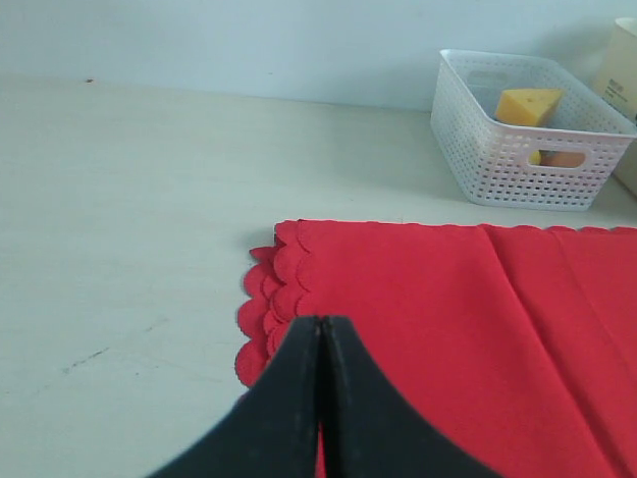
Input: How much further away from here is pixel (x=317, y=145) than pixel (x=467, y=425), in centimeters? Format: JSON
Output: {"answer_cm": 26.6}
Input: So how far is pixel (x=121, y=272) from pixel (x=623, y=60), in centimeters? Format: JSON
Output: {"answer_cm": 55.4}
Input: how far is it pixel (x=361, y=187) to pixel (x=217, y=397)
[centimeters] Format: JSON
Output: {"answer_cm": 27.0}
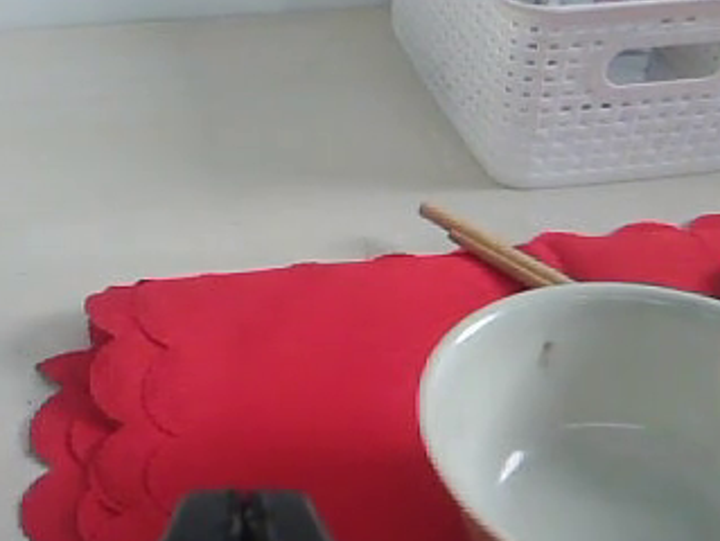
Input: How much further away from here is pixel (x=624, y=161) than pixel (x=57, y=314), in centimeters? Format: JSON
Output: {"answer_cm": 9.3}
Input: So how far is pixel (x=30, y=318) from pixel (x=296, y=422), in centimeters? Format: JSON
Output: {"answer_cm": 12.2}
Input: how far is it pixel (x=380, y=161) to pixel (x=624, y=161)
[centimeters] Format: JSON
Output: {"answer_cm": 10.9}
